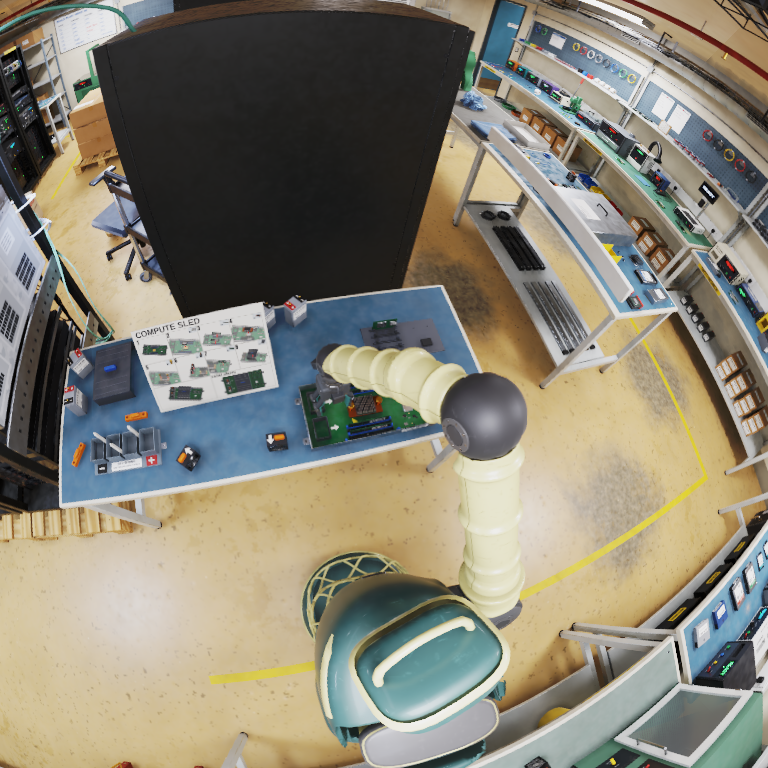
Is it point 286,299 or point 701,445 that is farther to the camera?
point 701,445

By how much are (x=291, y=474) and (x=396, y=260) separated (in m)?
1.215

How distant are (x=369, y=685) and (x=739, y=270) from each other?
3.893 m

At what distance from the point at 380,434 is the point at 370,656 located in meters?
0.821

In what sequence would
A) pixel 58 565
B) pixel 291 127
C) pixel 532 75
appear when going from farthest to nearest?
1. pixel 532 75
2. pixel 58 565
3. pixel 291 127

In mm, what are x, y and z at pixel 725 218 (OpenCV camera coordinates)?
(3402, -1648, 2322)

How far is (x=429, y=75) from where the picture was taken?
0.837 meters

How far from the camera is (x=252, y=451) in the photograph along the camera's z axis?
1.091 meters

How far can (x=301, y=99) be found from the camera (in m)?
0.825

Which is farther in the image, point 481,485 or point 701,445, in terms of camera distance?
point 701,445

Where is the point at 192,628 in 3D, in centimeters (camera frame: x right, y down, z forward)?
(-97.9, 125.0, 143.8)

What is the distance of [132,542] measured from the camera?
1573 millimetres

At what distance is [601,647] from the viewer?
4.705ft

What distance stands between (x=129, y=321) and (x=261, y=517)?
65.67 inches

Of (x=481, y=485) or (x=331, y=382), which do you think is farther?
(x=331, y=382)

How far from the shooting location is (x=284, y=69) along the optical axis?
0.724 metres

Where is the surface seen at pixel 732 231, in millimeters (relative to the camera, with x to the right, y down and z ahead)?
(3423, -1498, 2282)

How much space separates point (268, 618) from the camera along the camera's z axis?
154.4 cm

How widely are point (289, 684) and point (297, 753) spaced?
44.0cm

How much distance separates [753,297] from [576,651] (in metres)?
3.278

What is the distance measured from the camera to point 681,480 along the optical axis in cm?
224.1

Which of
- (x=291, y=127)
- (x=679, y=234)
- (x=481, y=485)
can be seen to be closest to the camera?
(x=481, y=485)

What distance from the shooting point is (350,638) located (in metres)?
0.521
